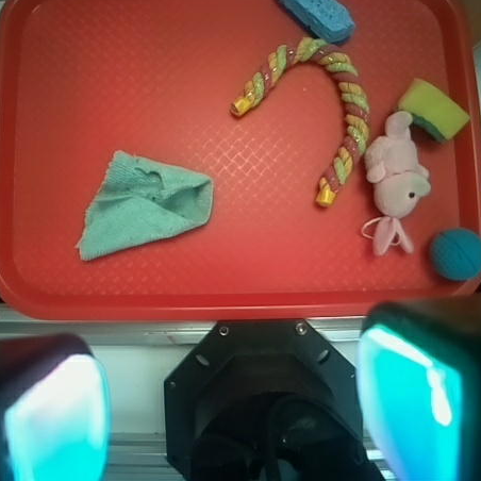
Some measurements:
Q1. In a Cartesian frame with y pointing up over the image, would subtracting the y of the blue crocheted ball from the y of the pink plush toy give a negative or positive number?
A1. Positive

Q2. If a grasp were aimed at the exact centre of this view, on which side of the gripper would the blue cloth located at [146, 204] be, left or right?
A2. Left

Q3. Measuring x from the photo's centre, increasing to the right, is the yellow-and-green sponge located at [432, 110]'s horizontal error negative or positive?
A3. Positive

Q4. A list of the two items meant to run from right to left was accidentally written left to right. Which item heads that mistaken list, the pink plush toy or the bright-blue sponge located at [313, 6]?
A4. The bright-blue sponge

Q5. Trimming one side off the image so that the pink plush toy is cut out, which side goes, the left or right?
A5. Right

